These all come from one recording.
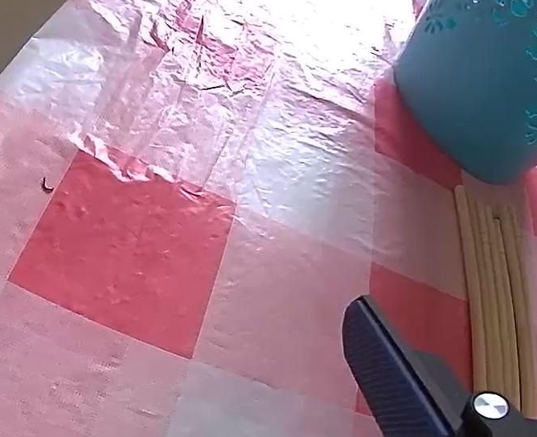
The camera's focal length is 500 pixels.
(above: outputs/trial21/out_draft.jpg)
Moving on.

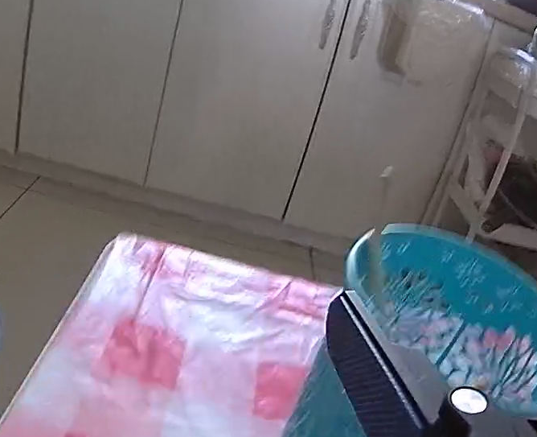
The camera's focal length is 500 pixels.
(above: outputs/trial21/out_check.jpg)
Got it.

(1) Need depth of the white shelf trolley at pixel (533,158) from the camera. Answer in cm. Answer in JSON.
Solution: {"value_cm": 113.9}
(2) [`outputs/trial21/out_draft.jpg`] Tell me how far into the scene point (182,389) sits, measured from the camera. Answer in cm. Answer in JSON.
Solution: {"value_cm": 12.4}
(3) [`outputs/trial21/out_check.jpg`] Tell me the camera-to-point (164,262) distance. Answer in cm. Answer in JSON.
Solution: {"value_cm": 41.5}
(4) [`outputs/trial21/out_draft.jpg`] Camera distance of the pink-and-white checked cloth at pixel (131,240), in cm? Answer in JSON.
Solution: {"value_cm": 13.9}
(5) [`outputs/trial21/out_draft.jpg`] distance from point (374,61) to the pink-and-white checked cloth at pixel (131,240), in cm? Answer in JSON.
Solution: {"value_cm": 17.2}
